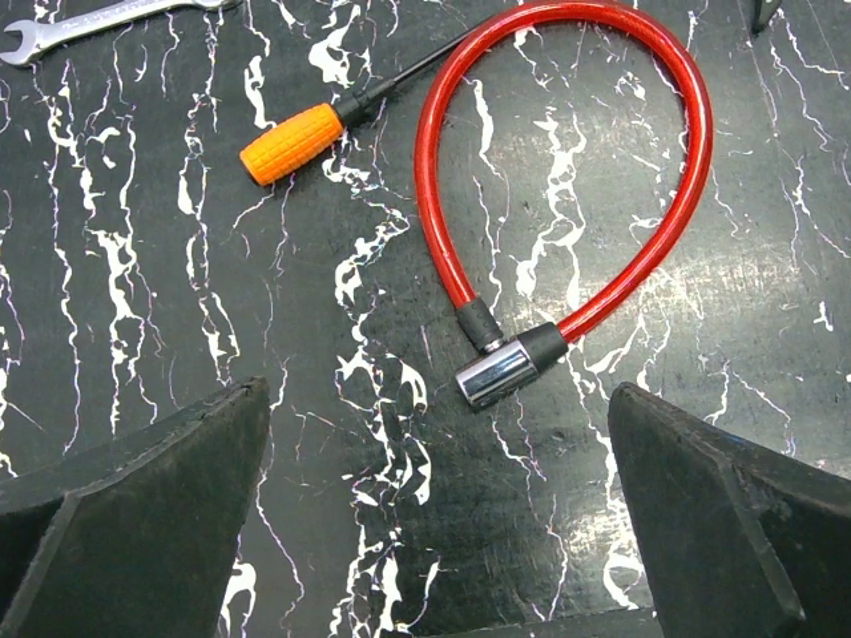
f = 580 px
In a horizontally flipped copy of this photo, which side of the wrench at (x=43, y=36) would the orange-handled screwdriver at (x=297, y=140) be on: right or left? Left.
Seen from the camera, would moving rightward make the gripper's sideways miss of the orange-handled screwdriver at (x=297, y=140) worse? Yes.
Which edge of the image, left or right, is the gripper closer to than the wrench at (x=43, y=36) is? Right.
